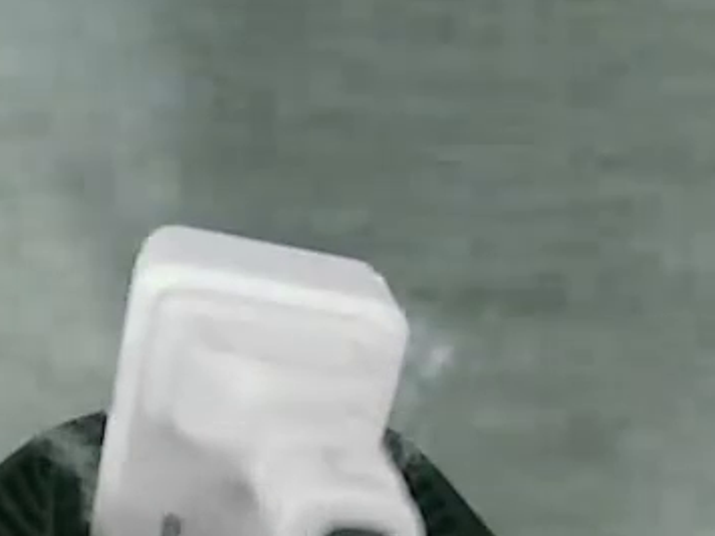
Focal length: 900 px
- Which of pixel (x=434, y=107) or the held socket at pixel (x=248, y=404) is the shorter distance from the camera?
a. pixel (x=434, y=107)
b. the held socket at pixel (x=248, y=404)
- b
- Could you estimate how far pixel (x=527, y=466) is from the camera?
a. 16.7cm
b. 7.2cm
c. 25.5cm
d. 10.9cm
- a
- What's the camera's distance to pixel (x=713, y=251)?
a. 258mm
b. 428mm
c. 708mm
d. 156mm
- d
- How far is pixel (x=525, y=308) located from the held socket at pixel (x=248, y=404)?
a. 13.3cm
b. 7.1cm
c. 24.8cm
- b
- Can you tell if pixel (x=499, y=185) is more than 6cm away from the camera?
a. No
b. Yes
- b
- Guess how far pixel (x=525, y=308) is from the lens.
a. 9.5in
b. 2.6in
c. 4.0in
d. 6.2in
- d
